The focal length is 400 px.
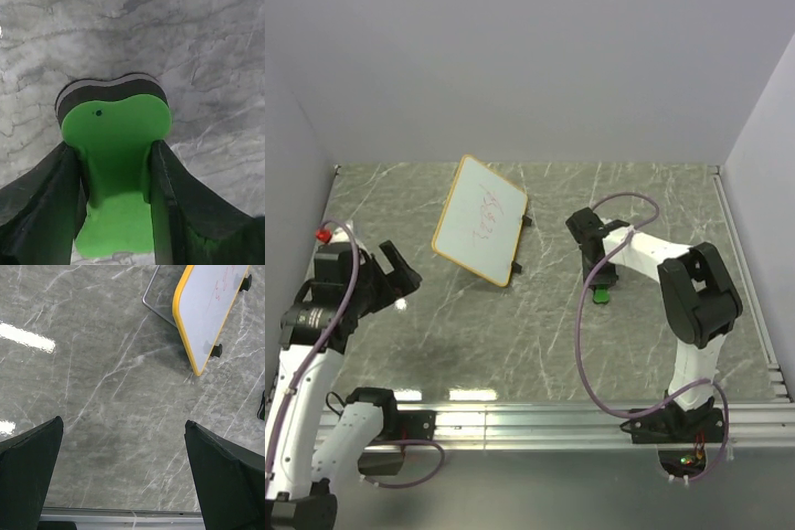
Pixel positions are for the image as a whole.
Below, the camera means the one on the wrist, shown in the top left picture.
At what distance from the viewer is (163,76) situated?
0.141 m

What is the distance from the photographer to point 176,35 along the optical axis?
13.3 centimetres

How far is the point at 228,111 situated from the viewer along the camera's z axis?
156 mm

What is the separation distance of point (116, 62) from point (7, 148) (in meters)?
0.053

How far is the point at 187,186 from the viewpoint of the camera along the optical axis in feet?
0.329

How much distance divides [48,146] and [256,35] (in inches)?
3.40

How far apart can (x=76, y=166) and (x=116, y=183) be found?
29 millimetres

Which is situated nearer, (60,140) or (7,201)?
(7,201)

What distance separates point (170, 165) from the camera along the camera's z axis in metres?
0.114

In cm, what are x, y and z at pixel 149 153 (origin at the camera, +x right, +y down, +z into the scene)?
(0.5, 0.7, 13.3)

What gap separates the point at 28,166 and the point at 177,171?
70mm

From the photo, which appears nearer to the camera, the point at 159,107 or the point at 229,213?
the point at 229,213

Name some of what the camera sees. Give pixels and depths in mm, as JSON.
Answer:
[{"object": "green bow-shaped eraser", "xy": [112, 163], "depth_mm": 136}]

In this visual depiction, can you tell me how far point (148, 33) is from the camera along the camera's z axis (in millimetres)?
131

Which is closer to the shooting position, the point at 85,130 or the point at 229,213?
the point at 229,213

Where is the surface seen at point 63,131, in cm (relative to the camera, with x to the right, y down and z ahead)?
(-2.2, 0.0, 12.8)

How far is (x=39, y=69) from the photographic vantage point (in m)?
0.133

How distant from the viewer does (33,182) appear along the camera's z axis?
0.102m
